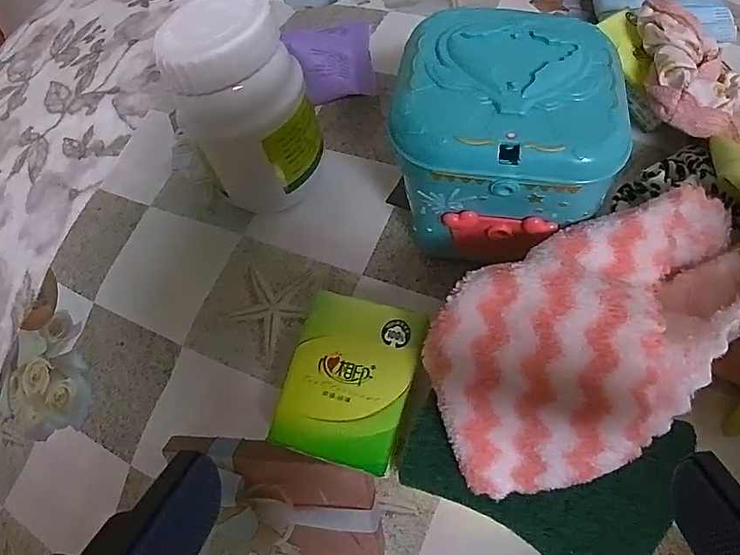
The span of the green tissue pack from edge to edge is 0.047 m.
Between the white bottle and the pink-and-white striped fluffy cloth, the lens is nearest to the pink-and-white striped fluffy cloth.
